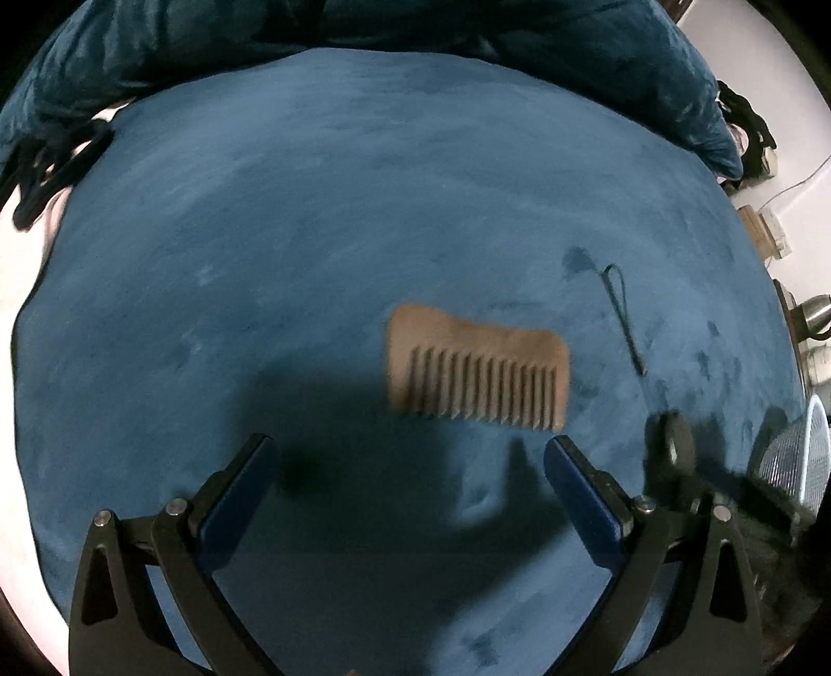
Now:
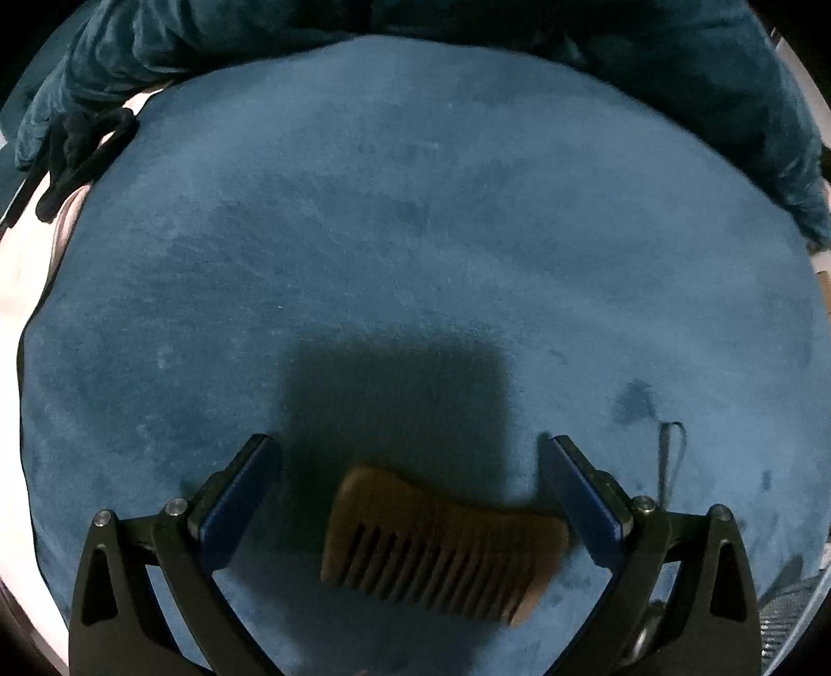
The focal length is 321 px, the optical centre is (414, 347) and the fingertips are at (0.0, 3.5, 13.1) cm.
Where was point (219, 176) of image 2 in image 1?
[219, 155]
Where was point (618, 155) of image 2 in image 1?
[536, 118]
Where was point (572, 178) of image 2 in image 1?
[505, 132]
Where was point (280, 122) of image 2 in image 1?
[264, 114]
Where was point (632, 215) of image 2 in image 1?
[557, 153]
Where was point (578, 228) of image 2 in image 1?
[515, 162]
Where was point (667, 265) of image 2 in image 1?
[590, 182]
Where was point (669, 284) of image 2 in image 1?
[593, 193]
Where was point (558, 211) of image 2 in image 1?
[498, 153]
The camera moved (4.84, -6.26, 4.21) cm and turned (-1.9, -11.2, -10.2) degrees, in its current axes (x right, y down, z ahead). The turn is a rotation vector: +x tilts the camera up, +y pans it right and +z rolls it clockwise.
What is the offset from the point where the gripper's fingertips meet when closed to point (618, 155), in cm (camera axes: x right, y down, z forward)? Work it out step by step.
Match in image 1: (536, 118)
Lens distortion: too large to triangulate
Depth by eye ≈ 17.2 cm
Right of the camera ≈ 15.4 cm
Down from the camera ≈ -14.3 cm
From the fingertips = (right, down, depth) - fingertips = (15.4, -14.3, 17.2) - (0.0, 3.5, 13.1) = (15.4, -17.8, 4.1) cm
Between the fingers? no
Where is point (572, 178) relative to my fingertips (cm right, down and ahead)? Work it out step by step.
Match in image 1: (505, 132)
Lens distortion: too large to triangulate
Depth by eye ≈ 15.7 cm
Right of the camera ≈ 9.5 cm
Down from the camera ≈ -10.2 cm
From the fingertips = (right, down, depth) - fingertips = (9.5, -10.2, 15.7) - (0.0, 3.5, 13.1) = (9.5, -13.7, 2.6) cm
Between the fingers? no
